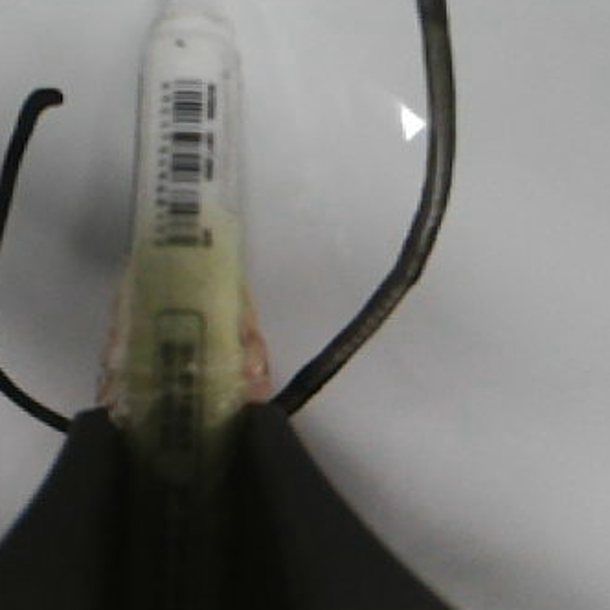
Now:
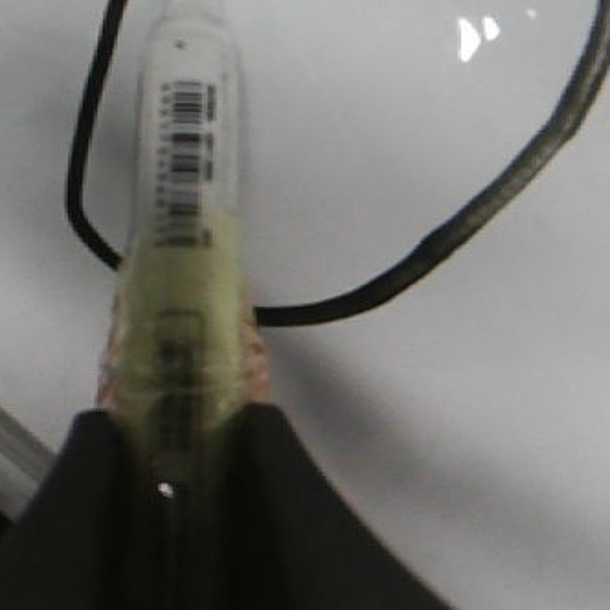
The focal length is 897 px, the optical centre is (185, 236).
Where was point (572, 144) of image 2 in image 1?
[425, 287]
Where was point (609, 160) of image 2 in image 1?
[457, 302]
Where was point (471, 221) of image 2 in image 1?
[344, 356]
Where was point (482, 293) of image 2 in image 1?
[359, 423]
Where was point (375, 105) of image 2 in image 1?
[252, 252]
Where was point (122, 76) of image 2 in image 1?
[23, 224]
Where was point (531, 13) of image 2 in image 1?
[379, 173]
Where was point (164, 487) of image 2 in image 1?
moved
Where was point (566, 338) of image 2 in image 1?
[437, 465]
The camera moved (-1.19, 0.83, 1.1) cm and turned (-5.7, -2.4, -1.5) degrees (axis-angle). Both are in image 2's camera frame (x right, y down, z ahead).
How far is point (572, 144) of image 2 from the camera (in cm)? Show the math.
Same point in image 1: (425, 287)
Lens distortion: small
With the camera's turn undone = (425, 287) rotated by (5.7, 2.4, 1.5) degrees = (465, 205)
Shift in x = 465 - 572 = -107 px
Pixels from centre = 465 - 185 = 280 px
Depth = (focal length * move right - pixels from centre * move ahead) / shift = (897 * (-1.19) - 280 * 1.1) / (-107) = (-1067.43 - 308) / (-107) = -1375.43 / (-107) = 12.9 cm
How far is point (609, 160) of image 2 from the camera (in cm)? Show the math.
Same point in image 1: (457, 302)
Lens distortion: small
With the camera's turn undone = (457, 302) rotated by (5.7, 2.4, 1.5) degrees = (497, 221)
Shift in x = 497 - 609 = -112 px
Pixels from centre = 497 - 185 = 312 px
Depth = (focal length * move right - pixels from centre * move ahead) / shift = (897 * (-1.19) - 312 * 1.1) / (-112) = (-1067.43 - 343.2) / (-112) = -1410.63 / (-112) = 12.6 cm
